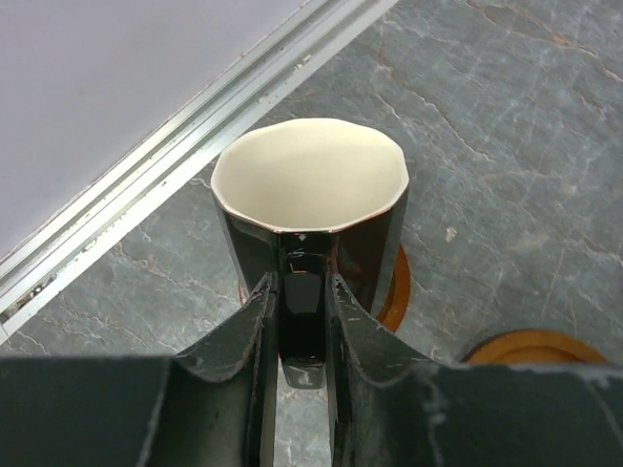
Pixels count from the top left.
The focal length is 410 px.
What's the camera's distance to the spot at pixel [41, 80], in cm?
22.9
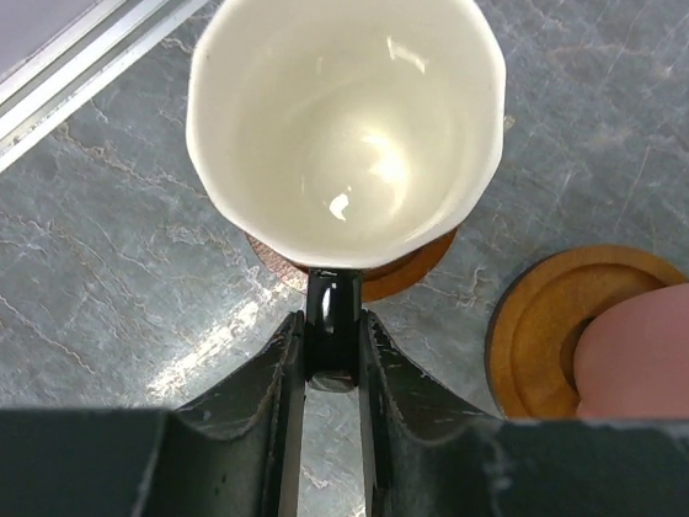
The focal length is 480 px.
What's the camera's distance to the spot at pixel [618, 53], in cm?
24.7
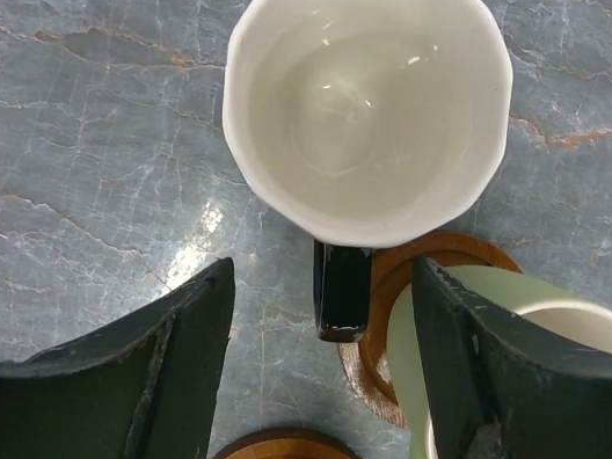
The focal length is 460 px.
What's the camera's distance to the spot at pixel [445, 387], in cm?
10.7
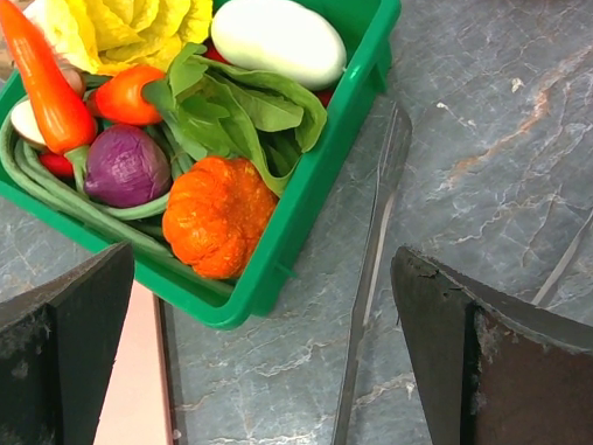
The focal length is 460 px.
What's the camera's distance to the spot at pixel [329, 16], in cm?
33.6
